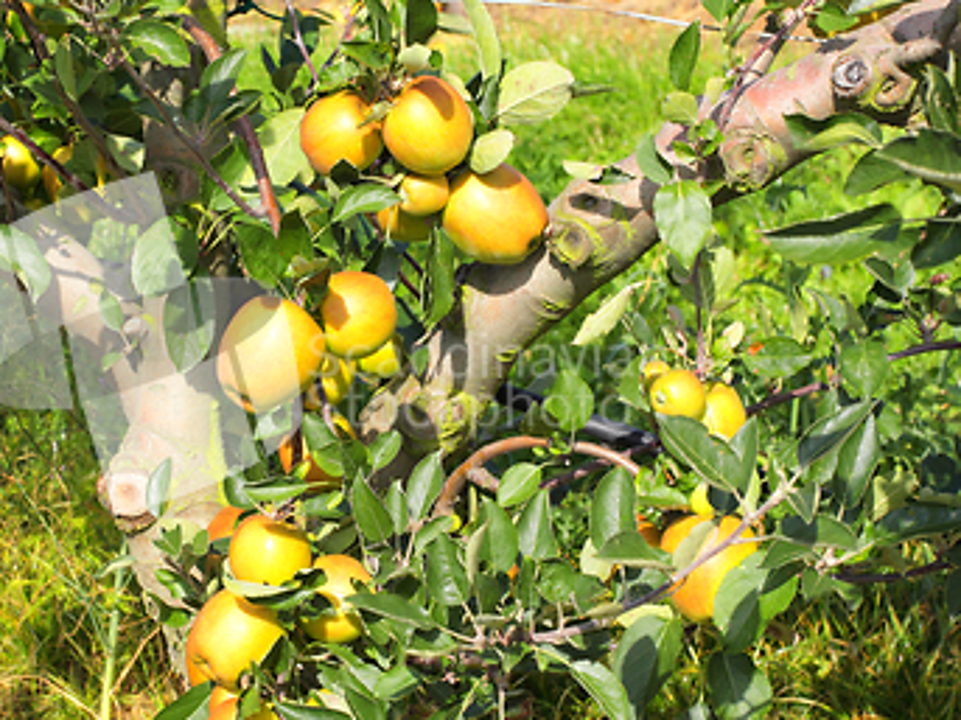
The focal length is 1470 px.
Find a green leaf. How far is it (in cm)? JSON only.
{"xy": [839, 236], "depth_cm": 92.9}
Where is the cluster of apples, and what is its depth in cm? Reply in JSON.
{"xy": [253, 640], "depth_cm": 114.8}
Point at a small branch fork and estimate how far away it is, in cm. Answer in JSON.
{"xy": [797, 18], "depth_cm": 116.8}
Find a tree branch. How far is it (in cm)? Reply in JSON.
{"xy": [628, 205], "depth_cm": 123.7}
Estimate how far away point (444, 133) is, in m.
1.154
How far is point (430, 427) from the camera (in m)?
1.336
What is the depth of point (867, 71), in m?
1.133
